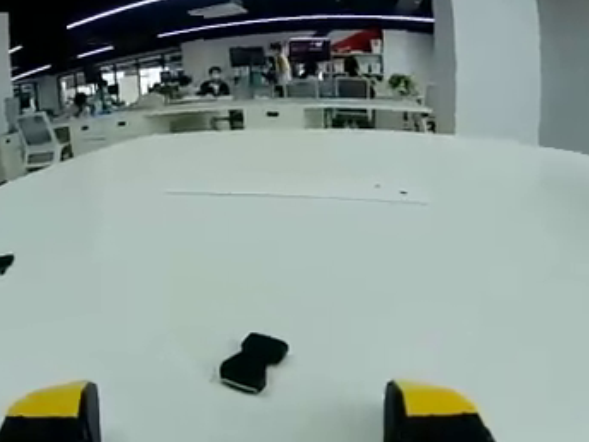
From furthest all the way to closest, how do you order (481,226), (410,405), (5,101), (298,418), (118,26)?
(118,26)
(5,101)
(481,226)
(298,418)
(410,405)

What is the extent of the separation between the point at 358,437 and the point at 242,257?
0.530ft

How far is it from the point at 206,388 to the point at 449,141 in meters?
0.771

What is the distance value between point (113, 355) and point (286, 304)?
3.89 inches

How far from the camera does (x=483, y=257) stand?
24.5cm

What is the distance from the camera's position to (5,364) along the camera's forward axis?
135 millimetres

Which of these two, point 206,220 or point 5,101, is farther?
point 5,101

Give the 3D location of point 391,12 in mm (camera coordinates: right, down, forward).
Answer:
(1643, -3288, 4919)

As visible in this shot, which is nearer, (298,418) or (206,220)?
(298,418)

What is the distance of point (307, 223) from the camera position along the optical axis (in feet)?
1.034

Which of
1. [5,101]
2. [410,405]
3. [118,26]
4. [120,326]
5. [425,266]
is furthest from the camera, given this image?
[118,26]

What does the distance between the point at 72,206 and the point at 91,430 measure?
1.256 ft

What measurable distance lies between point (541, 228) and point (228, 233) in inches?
11.86

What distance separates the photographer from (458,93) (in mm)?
2371

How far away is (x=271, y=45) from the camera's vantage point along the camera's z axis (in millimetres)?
5410

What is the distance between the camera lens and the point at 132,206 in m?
0.377

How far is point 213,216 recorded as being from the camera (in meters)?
0.338

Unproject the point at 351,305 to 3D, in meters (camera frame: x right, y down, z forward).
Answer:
(0.033, 0.047, 0.198)

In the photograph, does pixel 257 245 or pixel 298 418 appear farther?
pixel 257 245

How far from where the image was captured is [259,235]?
291mm

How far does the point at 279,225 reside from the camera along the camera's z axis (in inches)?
12.31

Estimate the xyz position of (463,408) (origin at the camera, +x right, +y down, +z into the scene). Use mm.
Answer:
(49, 51, 84)

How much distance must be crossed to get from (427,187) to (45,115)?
10.289 ft
